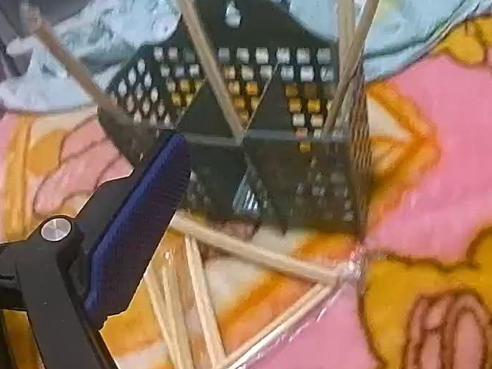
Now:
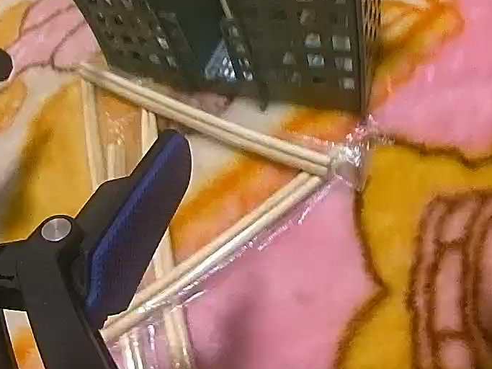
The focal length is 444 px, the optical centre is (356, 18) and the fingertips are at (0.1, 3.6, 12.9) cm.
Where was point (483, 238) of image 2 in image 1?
[456, 324]
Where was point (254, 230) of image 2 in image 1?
[284, 328]
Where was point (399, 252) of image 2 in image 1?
[394, 336]
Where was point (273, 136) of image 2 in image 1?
[292, 257]
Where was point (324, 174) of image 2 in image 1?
[334, 284]
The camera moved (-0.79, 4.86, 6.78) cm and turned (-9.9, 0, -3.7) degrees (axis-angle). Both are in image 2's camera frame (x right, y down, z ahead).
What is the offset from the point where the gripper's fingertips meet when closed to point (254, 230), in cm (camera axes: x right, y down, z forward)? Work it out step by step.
Match in image 1: (284, 328)
Lens distortion: too large to triangulate
Estimated depth ≈ 18.4 cm
Right of the camera ≈ -4.7 cm
Down from the camera ≈ 9.8 cm
Offset = (right, down, depth) - fingertips = (-4.7, 9.8, 18.4) - (0.1, 3.6, 12.9) = (-4.8, 6.2, 5.5) cm
Between the fingers? no
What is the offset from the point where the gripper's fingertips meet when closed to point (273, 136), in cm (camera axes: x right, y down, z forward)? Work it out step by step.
Match in image 1: (292, 257)
Lens distortion: too large to triangulate
Estimated depth ≈ 23.1 cm
Right of the camera ≈ -4.5 cm
Down from the camera ≈ 6.4 cm
Offset = (right, down, depth) - fingertips = (-4.5, 6.4, 23.1) - (0.1, 3.6, 12.9) = (-4.6, 2.8, 10.2) cm
Between the fingers? no
